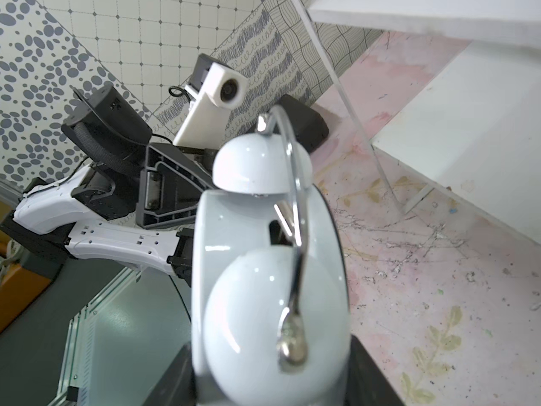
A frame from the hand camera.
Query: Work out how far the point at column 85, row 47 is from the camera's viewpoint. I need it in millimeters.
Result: 552 mm
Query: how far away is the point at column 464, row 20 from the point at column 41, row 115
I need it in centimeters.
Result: 72.9 cm
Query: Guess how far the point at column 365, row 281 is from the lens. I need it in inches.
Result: 17.5 in
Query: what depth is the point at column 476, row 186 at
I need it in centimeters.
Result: 26.1 cm
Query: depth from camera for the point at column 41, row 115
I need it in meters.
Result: 0.581 m
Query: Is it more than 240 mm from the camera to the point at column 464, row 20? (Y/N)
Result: N
